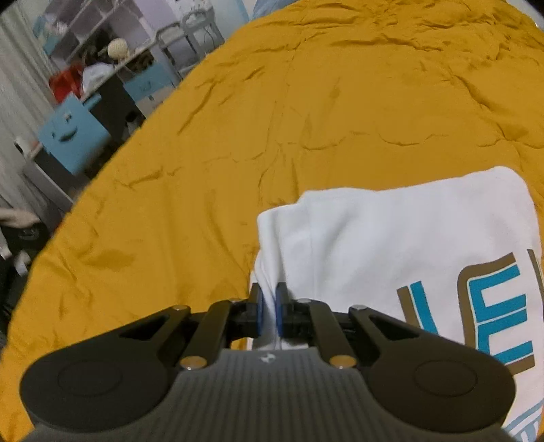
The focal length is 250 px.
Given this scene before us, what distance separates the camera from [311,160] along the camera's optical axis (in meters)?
0.294

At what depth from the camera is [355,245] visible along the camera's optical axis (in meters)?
0.170

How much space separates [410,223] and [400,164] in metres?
0.108

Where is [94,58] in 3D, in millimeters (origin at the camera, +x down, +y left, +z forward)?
(-1608, 1634, 1517)

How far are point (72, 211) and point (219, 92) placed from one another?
1.452ft

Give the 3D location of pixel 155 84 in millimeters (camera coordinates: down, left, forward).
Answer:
(-972, 750, 1360)

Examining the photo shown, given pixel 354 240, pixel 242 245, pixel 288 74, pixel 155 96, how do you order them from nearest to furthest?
pixel 354 240, pixel 242 245, pixel 288 74, pixel 155 96

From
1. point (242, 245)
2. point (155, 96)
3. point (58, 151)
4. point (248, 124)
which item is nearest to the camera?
point (242, 245)

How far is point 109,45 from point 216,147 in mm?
1560

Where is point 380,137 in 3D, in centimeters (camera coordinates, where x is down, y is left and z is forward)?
(-11.5, -13.9, 27.8)

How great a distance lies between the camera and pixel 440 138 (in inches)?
9.55

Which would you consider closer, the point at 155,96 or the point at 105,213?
the point at 105,213

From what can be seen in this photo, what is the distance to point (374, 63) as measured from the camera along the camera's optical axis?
0.409 meters

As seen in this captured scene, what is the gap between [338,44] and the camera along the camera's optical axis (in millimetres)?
538

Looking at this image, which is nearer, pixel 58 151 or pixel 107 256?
pixel 107 256

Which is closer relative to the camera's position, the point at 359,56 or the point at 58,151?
the point at 359,56

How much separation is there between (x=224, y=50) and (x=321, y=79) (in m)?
0.410

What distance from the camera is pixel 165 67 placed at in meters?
1.242

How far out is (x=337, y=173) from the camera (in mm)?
267

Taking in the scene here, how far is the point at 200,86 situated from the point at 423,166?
0.566 m

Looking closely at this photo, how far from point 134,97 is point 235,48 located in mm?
1303

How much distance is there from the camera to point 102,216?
1.311ft

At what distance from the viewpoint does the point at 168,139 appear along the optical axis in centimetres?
47.9
